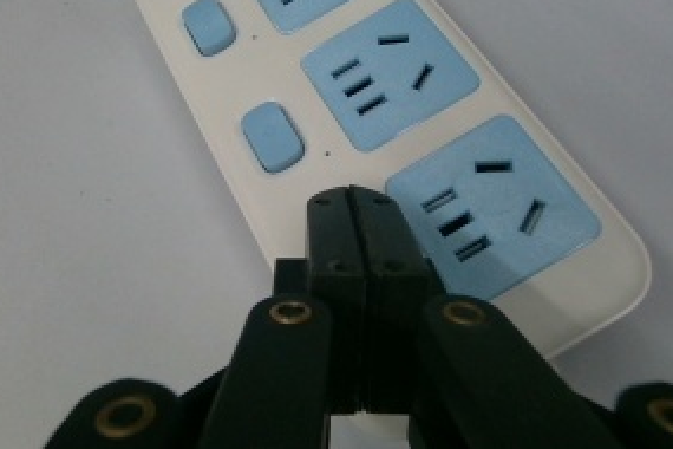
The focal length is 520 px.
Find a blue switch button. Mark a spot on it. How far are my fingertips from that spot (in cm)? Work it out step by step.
Where the fingertips would meet: at (335, 221), depth ~ 11.2 cm
Blue switch button: at (268, 128), depth ~ 12.8 cm
Ahead = object depth - fingertip depth = 12.8 - 11.2 = 1.6 cm
Right of the fingertips ~ -1.5 cm
Down from the fingertips ~ -2.2 cm
Straight-line distance = sqrt(ahead**2 + right**2 + down**2) = sqrt(1.6**2 + (-1.5)**2 + (-2.2)**2) = 3.1 cm
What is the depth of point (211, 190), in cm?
15.8
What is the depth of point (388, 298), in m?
0.073
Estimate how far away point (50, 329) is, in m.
0.155
